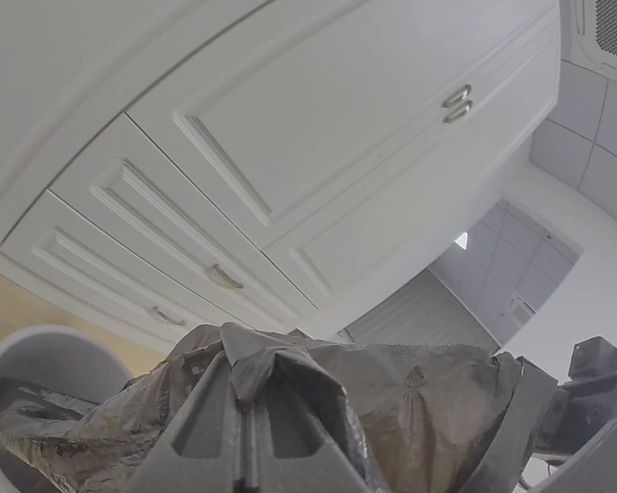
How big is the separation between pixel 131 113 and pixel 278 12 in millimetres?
262

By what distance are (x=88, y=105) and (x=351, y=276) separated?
0.789 metres

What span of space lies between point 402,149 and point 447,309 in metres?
6.467

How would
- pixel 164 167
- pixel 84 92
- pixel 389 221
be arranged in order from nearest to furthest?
pixel 84 92 → pixel 164 167 → pixel 389 221

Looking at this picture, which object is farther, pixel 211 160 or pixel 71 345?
pixel 211 160

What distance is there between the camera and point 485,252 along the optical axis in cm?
419.1

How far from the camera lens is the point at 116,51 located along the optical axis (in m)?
0.235

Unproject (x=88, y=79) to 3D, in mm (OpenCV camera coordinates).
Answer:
(-281, -219, 236)

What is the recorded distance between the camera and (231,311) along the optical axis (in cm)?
70.0

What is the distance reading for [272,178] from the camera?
0.491 metres

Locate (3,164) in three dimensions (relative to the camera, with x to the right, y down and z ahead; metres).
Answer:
(-0.446, -0.112, 0.228)

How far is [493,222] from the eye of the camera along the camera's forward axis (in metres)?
3.610

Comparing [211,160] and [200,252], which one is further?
[200,252]

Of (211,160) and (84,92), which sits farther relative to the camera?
(211,160)

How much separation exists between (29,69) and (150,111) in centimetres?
18.7

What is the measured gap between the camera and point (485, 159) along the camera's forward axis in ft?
2.709

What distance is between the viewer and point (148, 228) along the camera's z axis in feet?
1.415

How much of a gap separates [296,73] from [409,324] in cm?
668.7

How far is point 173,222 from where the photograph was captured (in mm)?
447

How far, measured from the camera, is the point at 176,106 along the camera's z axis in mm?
325

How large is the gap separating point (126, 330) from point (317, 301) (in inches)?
22.06

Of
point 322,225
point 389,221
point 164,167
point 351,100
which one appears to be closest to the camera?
point 164,167

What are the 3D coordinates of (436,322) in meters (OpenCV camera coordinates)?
(2.941, 1.740, 6.063)
